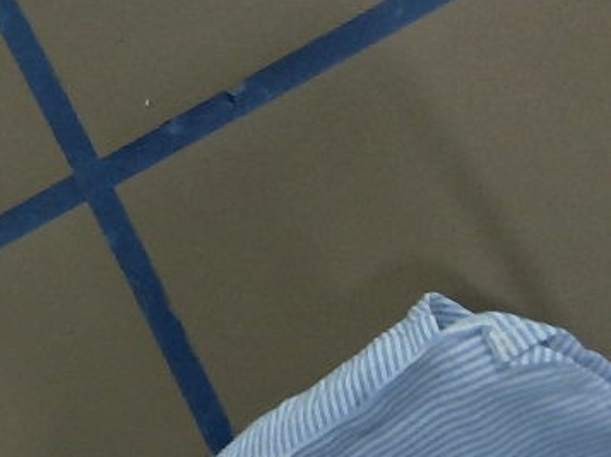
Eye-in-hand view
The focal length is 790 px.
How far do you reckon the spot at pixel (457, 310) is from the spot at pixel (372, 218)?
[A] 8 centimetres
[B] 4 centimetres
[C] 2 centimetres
[B] 4 centimetres

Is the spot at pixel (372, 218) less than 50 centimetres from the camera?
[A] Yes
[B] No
[A] Yes

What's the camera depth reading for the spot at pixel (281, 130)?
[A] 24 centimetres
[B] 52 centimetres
[A] 24 centimetres

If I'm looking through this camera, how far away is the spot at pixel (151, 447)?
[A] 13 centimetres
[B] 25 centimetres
[B] 25 centimetres

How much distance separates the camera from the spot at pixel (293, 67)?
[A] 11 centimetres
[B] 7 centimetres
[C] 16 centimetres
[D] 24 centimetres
[D] 24 centimetres

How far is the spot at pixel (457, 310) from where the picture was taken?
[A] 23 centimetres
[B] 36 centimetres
[A] 23 centimetres

